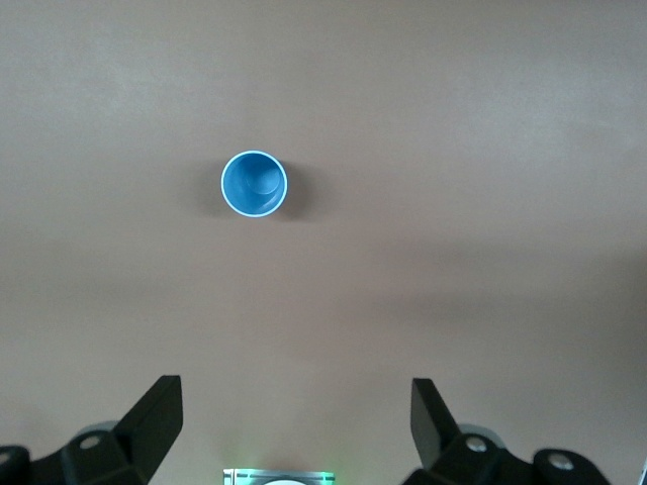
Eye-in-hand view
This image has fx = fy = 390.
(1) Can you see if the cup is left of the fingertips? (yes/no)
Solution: Yes.
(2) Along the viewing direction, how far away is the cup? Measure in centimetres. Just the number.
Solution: 56.4
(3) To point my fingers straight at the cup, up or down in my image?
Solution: up
